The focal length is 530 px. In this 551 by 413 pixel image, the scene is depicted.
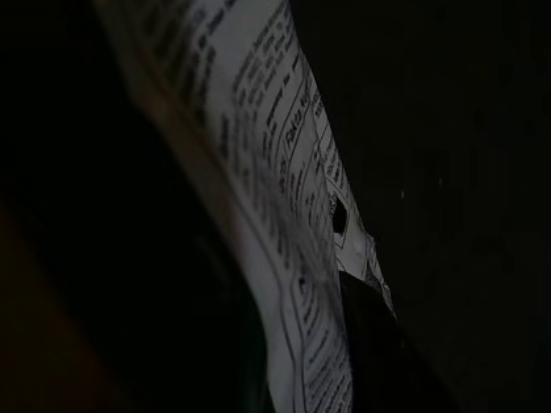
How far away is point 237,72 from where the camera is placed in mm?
60

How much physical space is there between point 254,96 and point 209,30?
0.011 metres

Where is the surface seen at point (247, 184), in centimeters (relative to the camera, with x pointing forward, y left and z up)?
(6.1, 0.3, 0.2)

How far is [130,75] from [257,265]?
2.6 centimetres

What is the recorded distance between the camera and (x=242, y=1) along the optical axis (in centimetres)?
6.1

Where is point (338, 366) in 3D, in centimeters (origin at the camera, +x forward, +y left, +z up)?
(6.8, -0.8, -2.0)

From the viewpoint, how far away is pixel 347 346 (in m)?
0.073

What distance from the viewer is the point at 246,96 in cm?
6.2

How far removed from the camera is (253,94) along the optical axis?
0.064 metres

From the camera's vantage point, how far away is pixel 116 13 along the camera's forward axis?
0.047m

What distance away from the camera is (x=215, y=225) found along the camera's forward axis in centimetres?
5.6

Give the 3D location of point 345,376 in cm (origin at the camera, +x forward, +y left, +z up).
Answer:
(6.9, -0.9, -2.2)

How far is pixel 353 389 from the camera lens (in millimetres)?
71

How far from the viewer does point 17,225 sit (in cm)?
5.2

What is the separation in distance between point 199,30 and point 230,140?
1.2 cm

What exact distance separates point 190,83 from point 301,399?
0.038m
